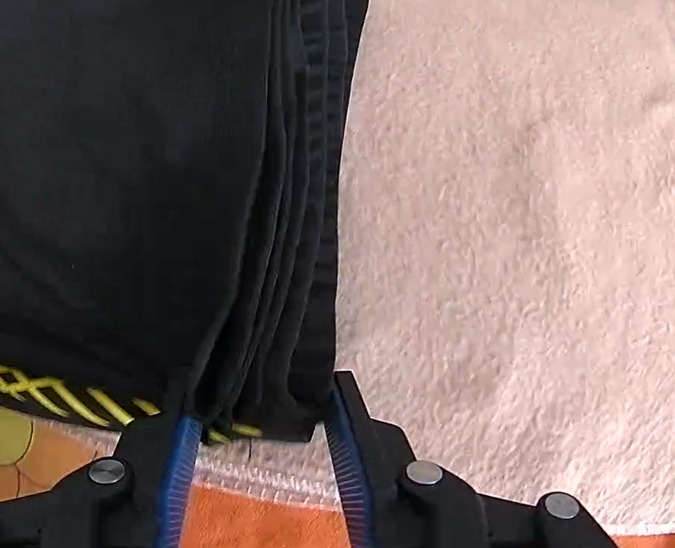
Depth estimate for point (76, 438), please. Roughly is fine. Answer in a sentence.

From where the picture was taken, point (76, 438) is about 13 cm away.

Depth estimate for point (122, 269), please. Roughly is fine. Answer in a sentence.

From where the picture was taken, point (122, 269) is about 13 cm away.

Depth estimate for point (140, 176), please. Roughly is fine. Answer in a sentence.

From where the picture was taken, point (140, 176) is about 13 cm away.

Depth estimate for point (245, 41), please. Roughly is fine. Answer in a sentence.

From where the picture was taken, point (245, 41) is about 13 cm away.

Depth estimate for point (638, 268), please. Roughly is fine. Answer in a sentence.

From where the picture was taken, point (638, 268) is about 13 cm away.

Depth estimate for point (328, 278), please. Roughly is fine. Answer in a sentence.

From where the picture was taken, point (328, 278) is about 13 cm away.

